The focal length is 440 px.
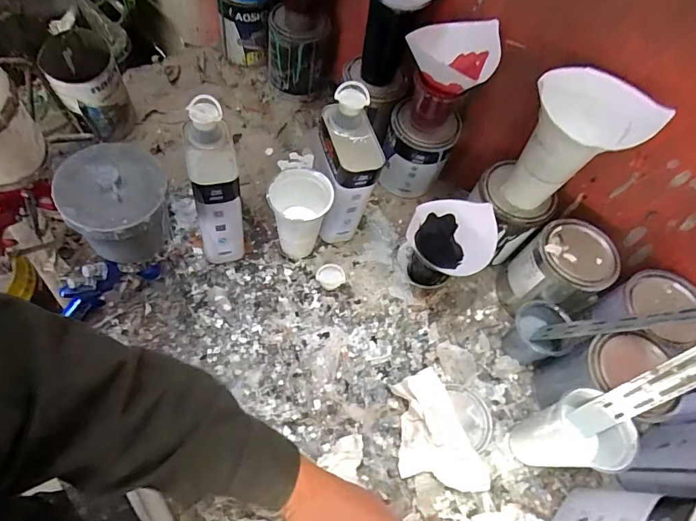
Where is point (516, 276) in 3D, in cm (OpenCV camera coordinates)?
(23.8, 2.2, 64.7)

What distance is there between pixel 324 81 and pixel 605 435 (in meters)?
0.676

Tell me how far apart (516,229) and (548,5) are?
26.9cm

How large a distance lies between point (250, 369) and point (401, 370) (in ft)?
0.683

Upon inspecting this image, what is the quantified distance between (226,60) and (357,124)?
17.31 inches

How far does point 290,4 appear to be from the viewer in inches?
24.58

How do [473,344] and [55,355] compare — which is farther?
[473,344]

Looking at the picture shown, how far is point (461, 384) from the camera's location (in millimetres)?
619

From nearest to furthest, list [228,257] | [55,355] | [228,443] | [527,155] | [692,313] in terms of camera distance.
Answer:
[55,355], [228,443], [692,313], [527,155], [228,257]

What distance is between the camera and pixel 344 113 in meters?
0.539

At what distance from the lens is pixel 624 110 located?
1.562 ft

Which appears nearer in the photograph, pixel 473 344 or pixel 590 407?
pixel 590 407

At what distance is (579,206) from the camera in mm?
642

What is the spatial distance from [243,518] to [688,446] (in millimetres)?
519

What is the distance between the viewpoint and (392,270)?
0.678 meters

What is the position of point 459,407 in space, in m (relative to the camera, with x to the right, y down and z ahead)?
(0.148, 0.199, 0.602)

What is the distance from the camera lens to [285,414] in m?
0.564

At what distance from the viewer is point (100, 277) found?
51.2 centimetres

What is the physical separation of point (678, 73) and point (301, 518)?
0.567m

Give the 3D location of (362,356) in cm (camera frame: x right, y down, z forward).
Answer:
(1.8, 13.4, 61.4)

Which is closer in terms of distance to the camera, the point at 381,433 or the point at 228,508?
the point at 228,508

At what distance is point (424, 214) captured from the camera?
61.8 centimetres

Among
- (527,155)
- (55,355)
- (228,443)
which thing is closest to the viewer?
(55,355)
